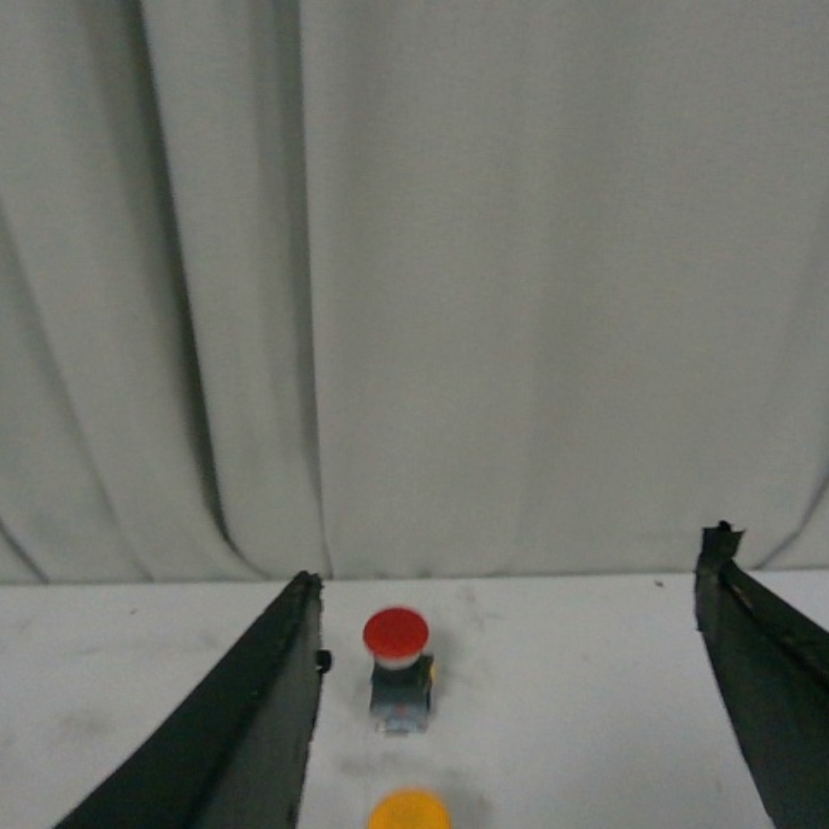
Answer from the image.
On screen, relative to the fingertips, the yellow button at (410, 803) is lower.
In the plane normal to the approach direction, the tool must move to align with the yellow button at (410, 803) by 15 millimeters left and 235 millimeters down.
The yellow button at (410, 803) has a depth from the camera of 310 millimeters.
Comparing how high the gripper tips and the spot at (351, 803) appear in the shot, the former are higher.
